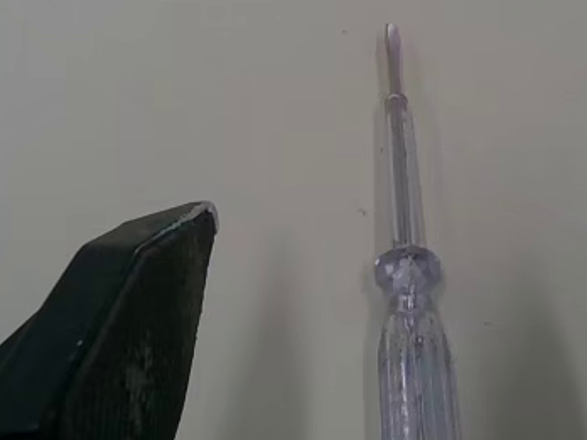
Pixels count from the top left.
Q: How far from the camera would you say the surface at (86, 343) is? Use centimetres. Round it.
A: 7 centimetres, roughly.
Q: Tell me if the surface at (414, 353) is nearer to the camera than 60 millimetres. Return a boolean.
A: False
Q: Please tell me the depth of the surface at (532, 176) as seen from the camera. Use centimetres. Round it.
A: Depth: 14 centimetres.
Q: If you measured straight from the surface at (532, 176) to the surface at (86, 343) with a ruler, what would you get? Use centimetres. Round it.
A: roughly 10 centimetres
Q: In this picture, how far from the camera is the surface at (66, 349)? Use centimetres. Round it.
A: That's 7 centimetres.
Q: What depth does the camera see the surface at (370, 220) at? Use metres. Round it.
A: It's about 0.14 metres away.
